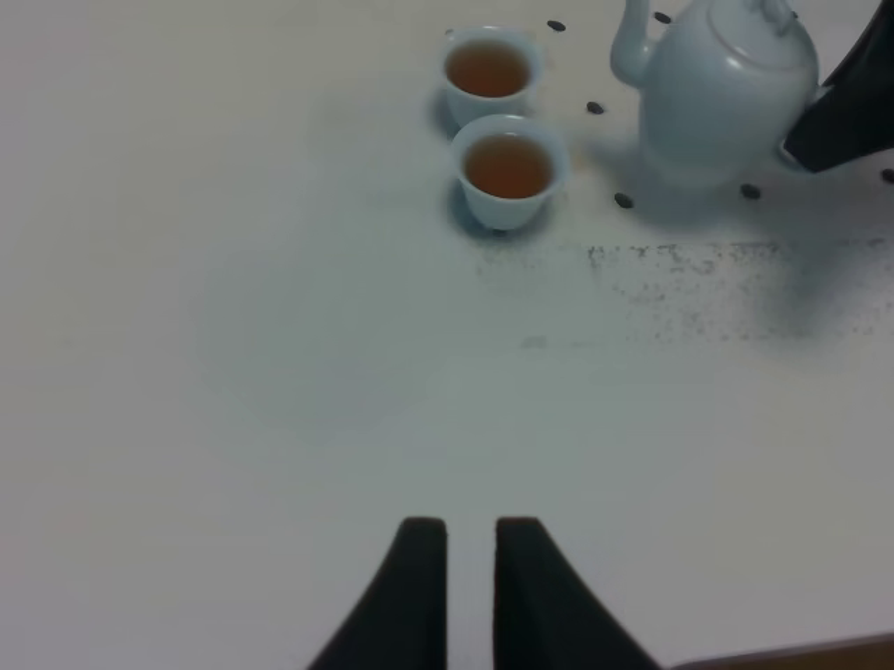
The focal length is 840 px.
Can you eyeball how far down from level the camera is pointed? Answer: around 56°
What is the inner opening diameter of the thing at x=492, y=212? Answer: around 5.2 centimeters
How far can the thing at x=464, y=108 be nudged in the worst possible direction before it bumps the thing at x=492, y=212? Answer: around 1.7 centimeters
